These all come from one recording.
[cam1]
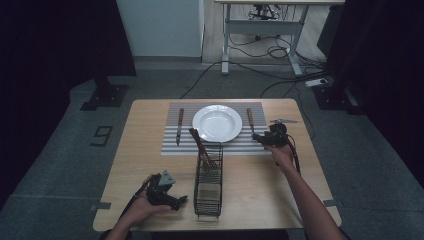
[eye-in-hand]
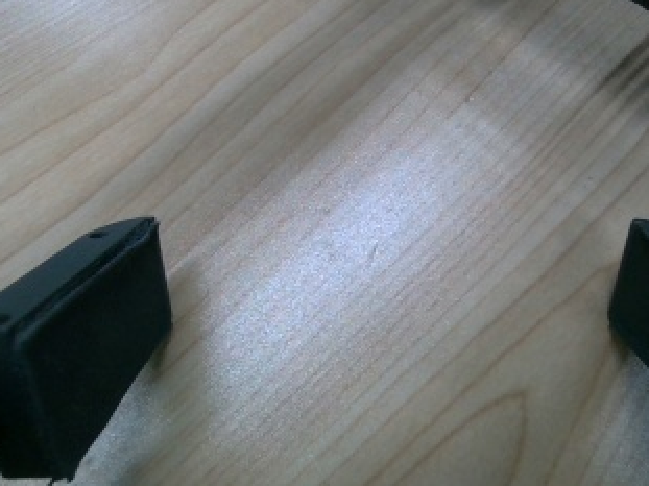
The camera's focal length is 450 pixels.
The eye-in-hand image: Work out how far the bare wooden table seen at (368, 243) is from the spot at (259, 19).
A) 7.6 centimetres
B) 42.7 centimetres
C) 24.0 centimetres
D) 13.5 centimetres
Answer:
A) 7.6 centimetres
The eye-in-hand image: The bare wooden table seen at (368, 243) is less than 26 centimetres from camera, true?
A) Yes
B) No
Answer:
A) Yes
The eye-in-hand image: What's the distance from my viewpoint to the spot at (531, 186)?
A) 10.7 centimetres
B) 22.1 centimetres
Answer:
A) 10.7 centimetres
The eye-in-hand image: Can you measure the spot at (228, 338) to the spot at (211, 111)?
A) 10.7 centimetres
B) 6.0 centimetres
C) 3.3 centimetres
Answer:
B) 6.0 centimetres
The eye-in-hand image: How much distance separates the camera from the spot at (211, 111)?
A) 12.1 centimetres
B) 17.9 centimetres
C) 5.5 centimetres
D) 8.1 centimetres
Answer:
A) 12.1 centimetres
